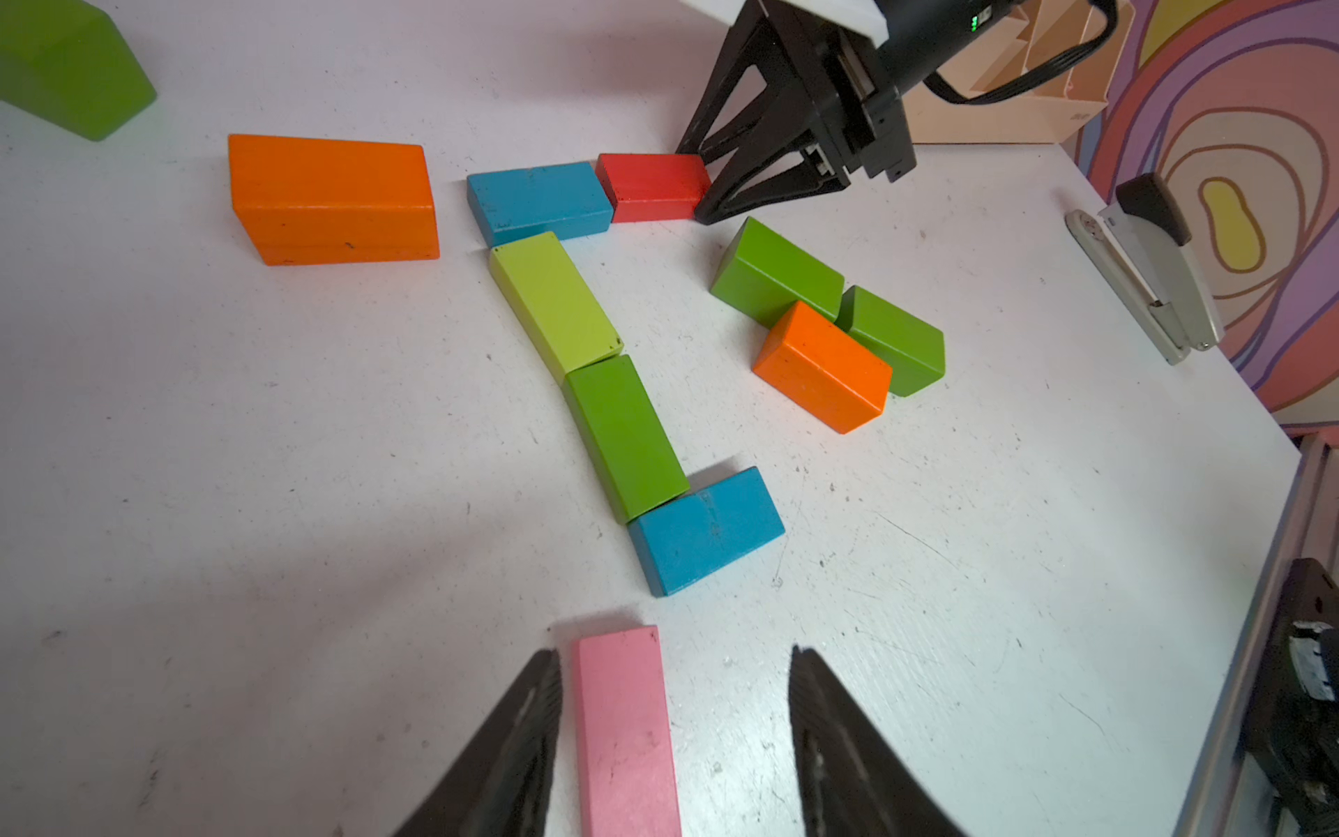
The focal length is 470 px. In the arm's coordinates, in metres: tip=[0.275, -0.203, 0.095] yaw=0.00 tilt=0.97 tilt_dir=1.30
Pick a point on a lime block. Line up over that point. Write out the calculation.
Lime block: at (555, 305)
Going straight down, the gripper lands at: (595, 668)
Offset right in the picture ≈ -0.027 m
Offset up in the picture ≈ 0.127 m
Picture right, in the arm's axes = (cos(yaw), sin(yaw)) = (cos(0.00), sin(0.00)) = (1.000, 0.000)
Picture up, in the arm's axes = (-sin(yaw), cos(yaw)) = (0.000, 1.000)
Move = offset right * picture right + offset up * picture up = -0.027 * (1.000, 0.000) + 0.127 * (0.000, 1.000) = (-0.027, 0.127) m
Target = tip + move = (0.275, -0.203) + (-0.027, 0.127) = (0.248, -0.076) m
Distance to move = sqrt((-0.027)^2 + 0.127^2) = 0.130 m
Lined up before moving (within 0.02 m)? 0.130 >= 0.02, so no
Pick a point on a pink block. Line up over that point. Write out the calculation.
Pink block: at (623, 725)
Going straight down, the gripper lands at: (595, 668)
Offset right in the picture ≈ 0.010 m
Offset up in the picture ≈ -0.015 m
Picture right, in the arm's axes = (cos(yaw), sin(yaw)) = (cos(0.00), sin(0.00)) = (1.000, 0.000)
Picture up, in the arm's axes = (-sin(yaw), cos(yaw)) = (0.000, 1.000)
Move = offset right * picture right + offset up * picture up = 0.010 * (1.000, 0.000) + (-0.015) * (0.000, 1.000) = (0.010, -0.015) m
Target = tip + move = (0.275, -0.203) + (0.010, -0.015) = (0.285, -0.218) m
Distance to move = sqrt(0.010^2 + (-0.015)^2) = 0.018 m
Lined up before moving (within 0.02 m)? 0.018 < 0.02, so yes
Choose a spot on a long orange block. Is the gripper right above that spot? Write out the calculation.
Long orange block: at (329, 196)
Going straight down, the gripper lands at: (595, 668)
Offset right in the picture ≈ -0.107 m
Offset up in the picture ≈ 0.138 m
Picture right, in the arm's axes = (cos(yaw), sin(yaw)) = (cos(0.00), sin(0.00)) = (1.000, 0.000)
Picture up, in the arm's axes = (-sin(yaw), cos(yaw)) = (0.000, 1.000)
Move = offset right * picture right + offset up * picture up = -0.107 * (1.000, 0.000) + 0.138 * (0.000, 1.000) = (-0.107, 0.138) m
Target = tip + move = (0.275, -0.203) + (-0.107, 0.138) = (0.168, -0.065) m
Distance to move = sqrt((-0.107)^2 + 0.138^2) = 0.175 m
Lined up (within 0.02 m)? 0.175 >= 0.02, so no
